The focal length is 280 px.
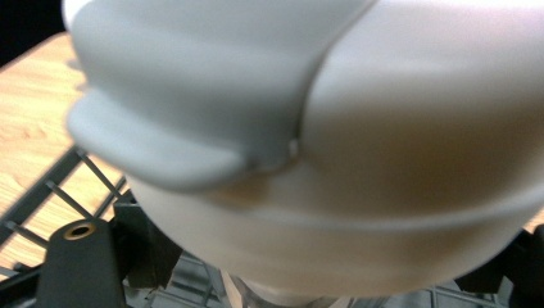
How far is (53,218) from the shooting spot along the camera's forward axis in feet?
0.743

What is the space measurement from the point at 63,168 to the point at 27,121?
25.2 cm

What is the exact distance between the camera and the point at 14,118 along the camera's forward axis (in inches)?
12.28

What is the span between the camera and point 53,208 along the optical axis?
0.765 ft

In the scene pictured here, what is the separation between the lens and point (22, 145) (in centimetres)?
28.4

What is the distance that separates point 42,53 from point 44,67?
43 millimetres

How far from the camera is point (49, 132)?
29.4cm

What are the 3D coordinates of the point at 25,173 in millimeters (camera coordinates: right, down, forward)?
(-231, 19, 259)

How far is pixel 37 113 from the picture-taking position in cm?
31.6

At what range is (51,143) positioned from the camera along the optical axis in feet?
0.929

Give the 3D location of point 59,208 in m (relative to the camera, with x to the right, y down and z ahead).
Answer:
(-0.178, 0.046, 0.233)

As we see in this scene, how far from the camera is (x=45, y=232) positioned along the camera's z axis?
0.719ft

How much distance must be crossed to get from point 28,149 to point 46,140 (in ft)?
0.056

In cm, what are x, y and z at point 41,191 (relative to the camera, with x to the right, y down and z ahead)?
(-10.1, 1.7, 12.2)

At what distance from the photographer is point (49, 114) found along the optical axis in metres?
0.313
